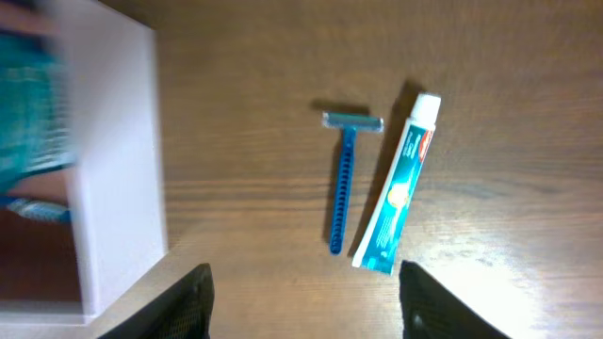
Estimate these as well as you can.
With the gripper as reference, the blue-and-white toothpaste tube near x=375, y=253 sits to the right.
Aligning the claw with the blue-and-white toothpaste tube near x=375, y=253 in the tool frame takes 6 cm right and 10 cm down.
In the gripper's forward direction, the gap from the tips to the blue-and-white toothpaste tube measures 13 cm.
